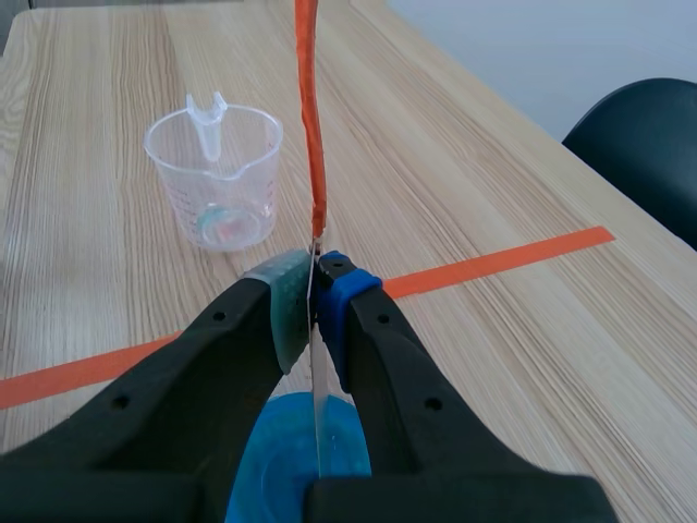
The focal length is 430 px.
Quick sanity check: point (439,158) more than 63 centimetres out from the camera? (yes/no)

no

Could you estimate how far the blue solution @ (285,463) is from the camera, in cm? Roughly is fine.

22 centimetres

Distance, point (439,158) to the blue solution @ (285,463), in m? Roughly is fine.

0.34 metres

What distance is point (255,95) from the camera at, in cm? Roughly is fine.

51 centimetres

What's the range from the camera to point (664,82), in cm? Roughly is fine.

47 centimetres

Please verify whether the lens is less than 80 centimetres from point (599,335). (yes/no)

yes

